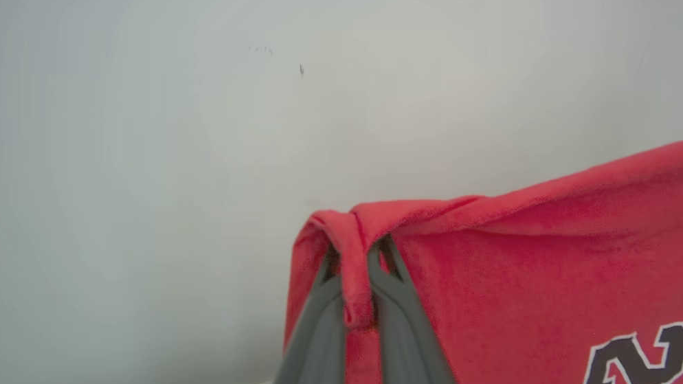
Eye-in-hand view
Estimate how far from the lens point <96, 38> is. about 0.236 m
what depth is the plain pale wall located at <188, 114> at about 0.282 m
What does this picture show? A grey gripper is pinching a fold of bright red fabric with a dark, white-edged design on it, in front of a plain pale surface.
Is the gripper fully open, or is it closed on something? It is closed on something.
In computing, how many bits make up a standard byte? A standard byte has eight bits.
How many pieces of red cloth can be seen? There is one.
